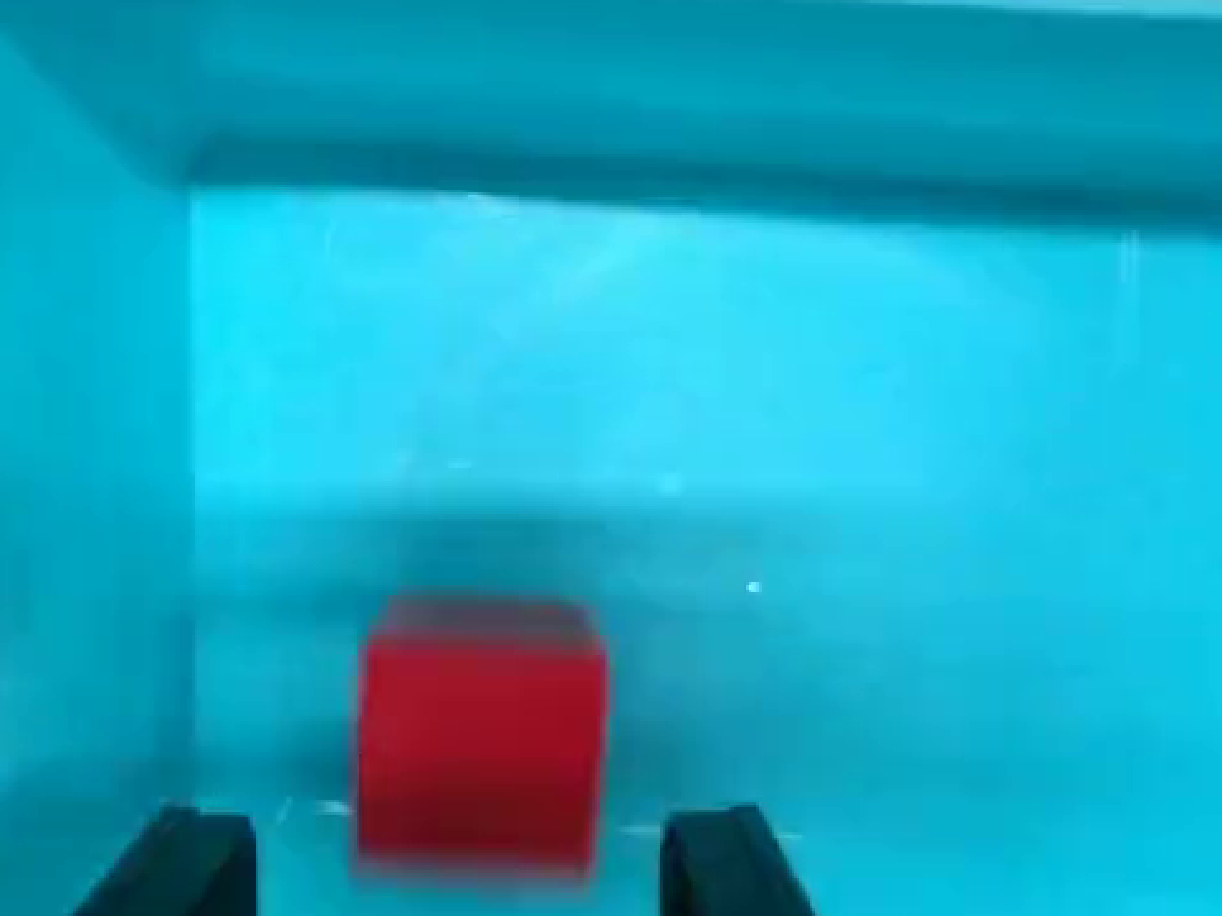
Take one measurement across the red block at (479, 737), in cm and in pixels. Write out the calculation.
True span ≈ 5.5 cm
Opposite edges: (354, 729), (604, 745)
Span in pixels = sqrt((604 - 354)^2 + (745 - 729)^2) = 251 px
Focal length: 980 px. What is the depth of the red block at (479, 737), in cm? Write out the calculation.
Distance = focal length * true span / span in pixels = 980 * 5.5 / 251 = 21.5 cm
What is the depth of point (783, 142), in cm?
21.9
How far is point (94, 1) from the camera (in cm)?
15.4
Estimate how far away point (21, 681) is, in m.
0.188
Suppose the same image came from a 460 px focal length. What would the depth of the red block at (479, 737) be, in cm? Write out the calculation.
Distance = focal length * true span / span in pixels = 460 * 5.5 / 251 = 10.1 cm
